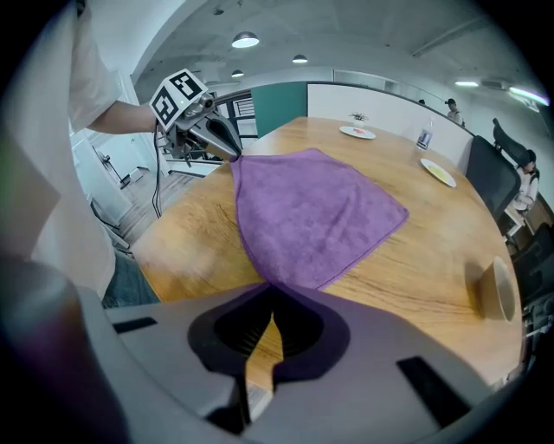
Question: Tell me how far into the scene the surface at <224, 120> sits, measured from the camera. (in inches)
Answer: 9.0

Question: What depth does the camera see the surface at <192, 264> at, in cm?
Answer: 15.9

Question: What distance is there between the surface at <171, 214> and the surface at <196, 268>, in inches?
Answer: 6.0

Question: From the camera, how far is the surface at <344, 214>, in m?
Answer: 0.185

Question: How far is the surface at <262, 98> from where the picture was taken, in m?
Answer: 0.741

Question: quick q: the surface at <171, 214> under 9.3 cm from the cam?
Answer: No

